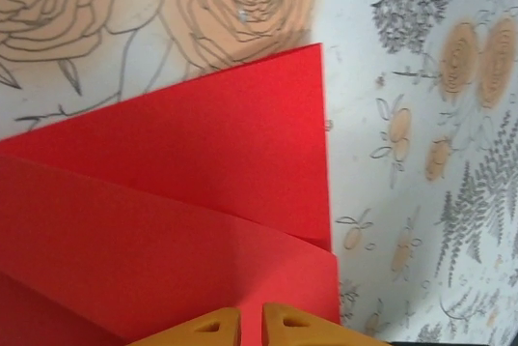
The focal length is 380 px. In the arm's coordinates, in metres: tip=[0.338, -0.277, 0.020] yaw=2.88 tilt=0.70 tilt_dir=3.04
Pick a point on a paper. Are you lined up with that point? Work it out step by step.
Paper: pixel (180, 191)
Going straight down, the gripper lands at: (239, 314)
Gap right in the image ≈ -0.013 m
Gap up in the image ≈ 0.036 m
Image right, in the arm's axes = (cos(yaw), sin(yaw)) = (cos(2.88), sin(2.88)) = (-0.966, 0.259)
Image up, in the arm's axes = (-sin(yaw), cos(yaw)) = (-0.259, -0.966)
Move = gap right × image right + gap up × image up = -0.013 × (-0.966, 0.259) + 0.036 × (-0.259, -0.966) = (0.003, -0.038) m
New position = tip + move = (0.338, -0.277) + (0.003, -0.038) = (0.341, -0.315) m
Distance to move = √(0.003² + (-0.038)²) = 0.038 m
Lined up (within 0.02 m)? 0.038 ≥ 0.02, so no
